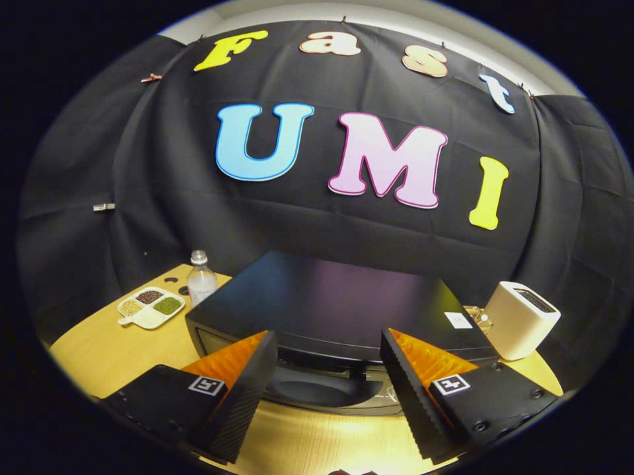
Please compare the oven at 335,310 and the bottle at 201,278 and say which is nearer to the camera. The oven
how far apart the bottle at 201,278 and the oven at 335,310
Round it. Don't use digits. Twenty-five centimetres
Taking depth into account, what's the distance between the spot at pixel 336,160 and the spot at pixel 303,177? Round it. Don't use digits. Twelve centimetres
Give me the depth of the spot at pixel 303,177. Round it. Don't use digits. Sixty-four centimetres
How far does the camera sit from the spot at pixel 336,160? Round it. Don't use digits. Sixty-two centimetres
Need the farther of the spot at pixel 374,214 and the spot at pixel 428,395 from the camera. The spot at pixel 374,214
How far does the camera sit from the spot at pixel 316,210? Round it. Don't use digits. Sixty-six centimetres
In the actual world, the spot at pixel 395,204 is how far from the spot at pixel 374,214? Round it. Don't use digits. Eight centimetres
